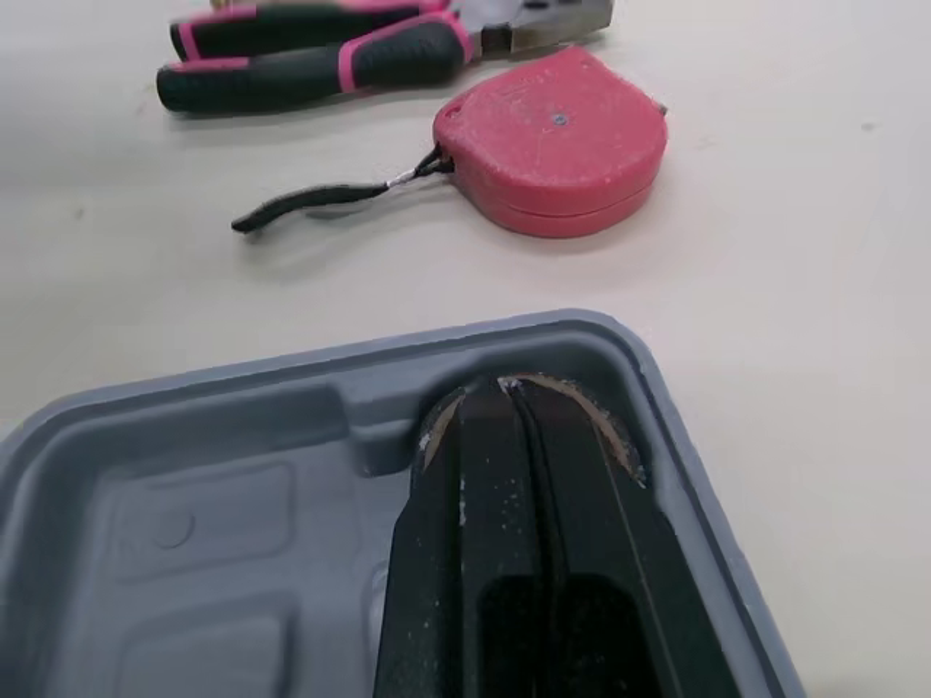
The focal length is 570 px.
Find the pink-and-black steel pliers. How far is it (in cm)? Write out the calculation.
Position in the image: (264, 73)
Endpoints: (176, 63), (570, 40)
Size in the image = sqrt((570 - 176)^2 + (63 - 40)^2) = 395 px
True size ≈ 13.4 cm
Distance = focal length * true size / size in the image = 570 * 13.4 / 395 = 19.3 cm
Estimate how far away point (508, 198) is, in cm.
14.7
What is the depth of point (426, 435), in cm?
10.4
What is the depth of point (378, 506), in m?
0.11
